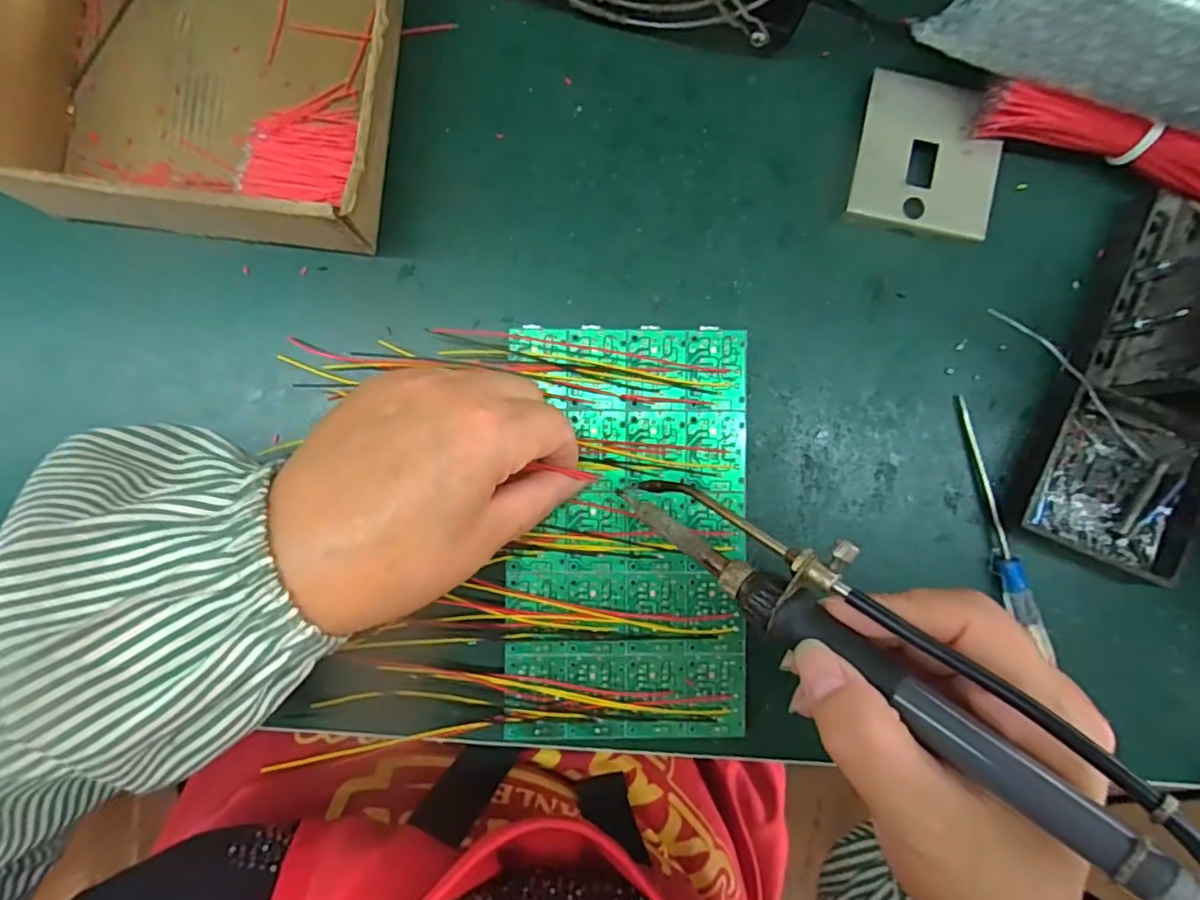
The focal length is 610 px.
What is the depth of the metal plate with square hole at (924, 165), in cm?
27.2
